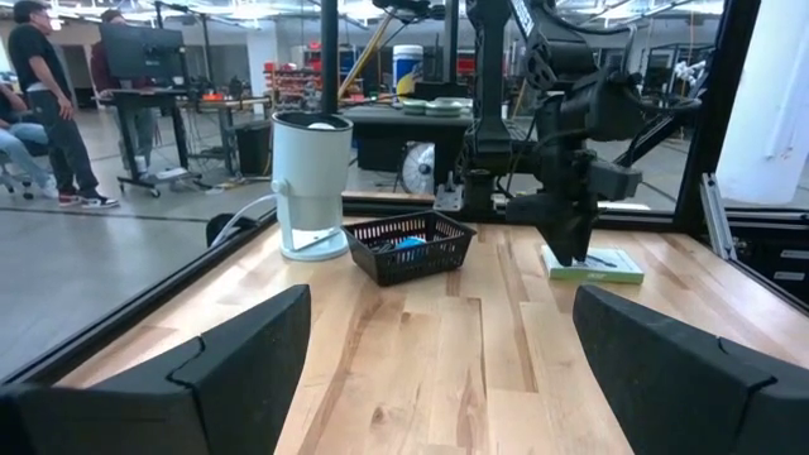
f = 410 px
the black basket near column 395, row 266 forward offset from the jaw tips along the approach axis: 0.305 m
side shift to align with the black basket near column 395, row 266: 0.026 m to the left
